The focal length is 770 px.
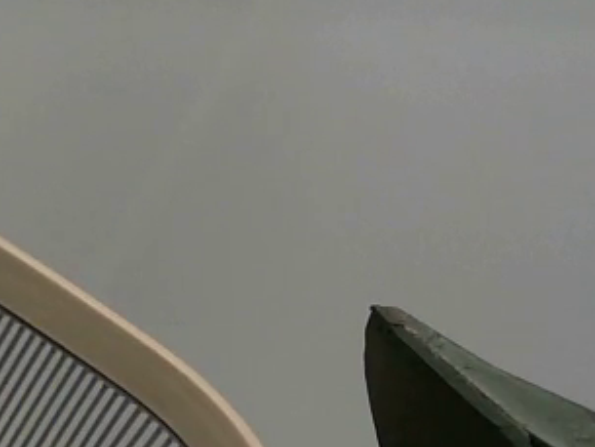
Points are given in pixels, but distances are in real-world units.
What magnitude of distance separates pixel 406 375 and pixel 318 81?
39.7cm

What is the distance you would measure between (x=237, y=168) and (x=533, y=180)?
184 millimetres

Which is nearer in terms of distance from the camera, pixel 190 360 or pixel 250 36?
pixel 250 36

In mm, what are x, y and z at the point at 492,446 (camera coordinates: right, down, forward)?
(22, 26, 93)

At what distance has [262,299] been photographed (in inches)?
20.95

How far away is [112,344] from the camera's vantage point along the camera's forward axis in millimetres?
315

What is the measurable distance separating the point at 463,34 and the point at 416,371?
395mm

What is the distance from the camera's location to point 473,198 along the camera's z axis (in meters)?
0.500

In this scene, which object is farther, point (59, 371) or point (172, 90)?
point (172, 90)

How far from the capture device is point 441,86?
0.492 m

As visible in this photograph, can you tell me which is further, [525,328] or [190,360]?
[190,360]

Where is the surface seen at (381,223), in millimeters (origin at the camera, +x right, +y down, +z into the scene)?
(53, 0, 518)

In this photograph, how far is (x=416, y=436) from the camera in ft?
0.394

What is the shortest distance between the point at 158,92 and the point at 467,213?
0.704 ft

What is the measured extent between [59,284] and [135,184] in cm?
21.7

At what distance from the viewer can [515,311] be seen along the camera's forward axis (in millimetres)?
501

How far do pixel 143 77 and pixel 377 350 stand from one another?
405 mm

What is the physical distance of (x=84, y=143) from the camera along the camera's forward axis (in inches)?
20.42

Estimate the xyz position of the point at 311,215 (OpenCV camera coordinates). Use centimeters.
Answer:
(0.8, -0.5, 52.1)

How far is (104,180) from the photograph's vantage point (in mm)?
523

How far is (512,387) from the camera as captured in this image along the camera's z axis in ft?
0.342

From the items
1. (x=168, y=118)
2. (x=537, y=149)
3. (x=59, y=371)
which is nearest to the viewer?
(x=59, y=371)

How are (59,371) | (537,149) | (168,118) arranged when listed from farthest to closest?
1. (168,118)
2. (537,149)
3. (59,371)
